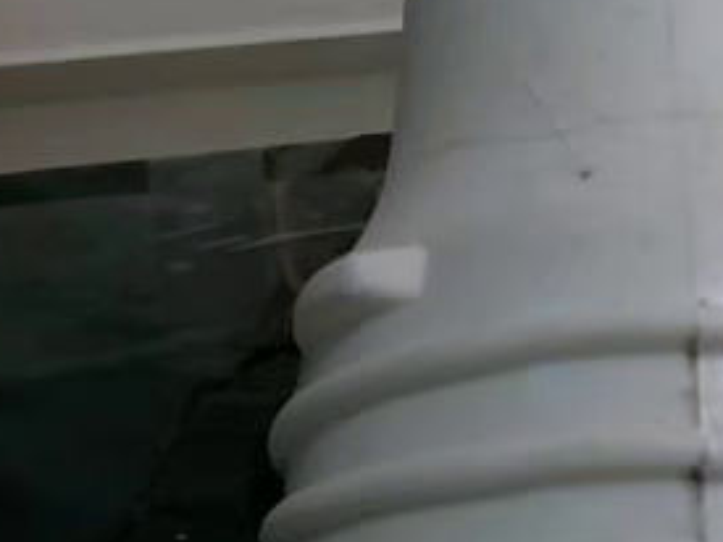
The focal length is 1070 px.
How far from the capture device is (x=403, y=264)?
60 mm

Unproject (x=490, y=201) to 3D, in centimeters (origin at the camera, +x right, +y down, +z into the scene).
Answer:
(0.7, -0.4, 5.9)

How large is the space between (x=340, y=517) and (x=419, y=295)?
1.3 centimetres

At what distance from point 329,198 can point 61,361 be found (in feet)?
0.251

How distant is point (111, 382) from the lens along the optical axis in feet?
0.767

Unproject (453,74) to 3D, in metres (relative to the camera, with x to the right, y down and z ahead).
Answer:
(0.006, -0.012, 0.064)

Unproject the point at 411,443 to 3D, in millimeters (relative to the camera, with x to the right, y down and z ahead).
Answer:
(3, 9, 58)

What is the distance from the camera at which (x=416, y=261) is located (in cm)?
6.0

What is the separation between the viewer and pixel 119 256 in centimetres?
26.0

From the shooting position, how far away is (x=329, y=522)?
0.061 meters

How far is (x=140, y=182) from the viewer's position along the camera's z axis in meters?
0.277

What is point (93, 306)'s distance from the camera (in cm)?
24.9

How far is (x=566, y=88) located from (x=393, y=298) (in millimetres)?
15

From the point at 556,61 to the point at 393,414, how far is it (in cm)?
2.2

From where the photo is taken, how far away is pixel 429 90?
0.216 feet

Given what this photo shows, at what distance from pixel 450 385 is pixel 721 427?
15mm

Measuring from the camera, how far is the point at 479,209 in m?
0.059
